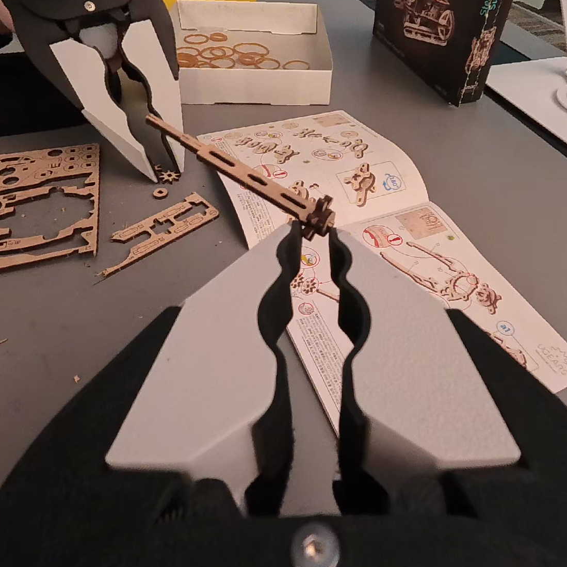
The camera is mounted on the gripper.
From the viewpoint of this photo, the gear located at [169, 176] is 32.1cm away.
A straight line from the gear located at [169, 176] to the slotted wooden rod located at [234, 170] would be 18.9cm long.
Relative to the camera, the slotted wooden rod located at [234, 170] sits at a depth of 15.0cm.
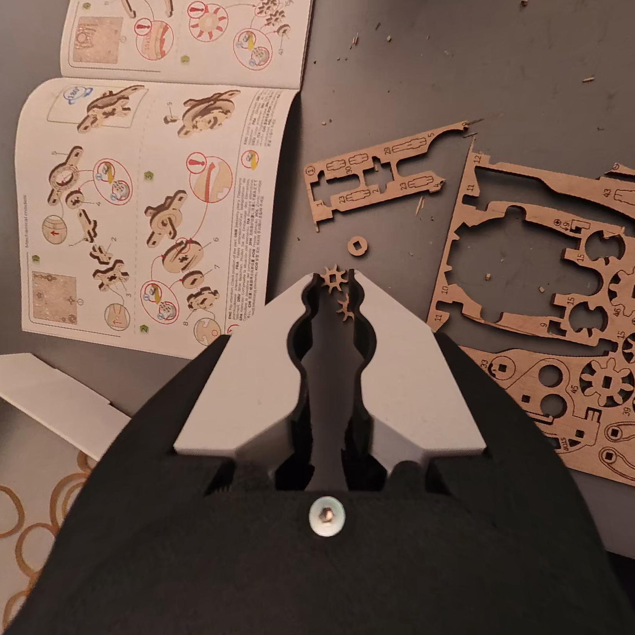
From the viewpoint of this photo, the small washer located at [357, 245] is 15.3cm away.
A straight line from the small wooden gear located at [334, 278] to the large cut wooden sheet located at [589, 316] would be 12.0cm long.
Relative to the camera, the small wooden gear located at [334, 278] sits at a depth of 15.6cm.
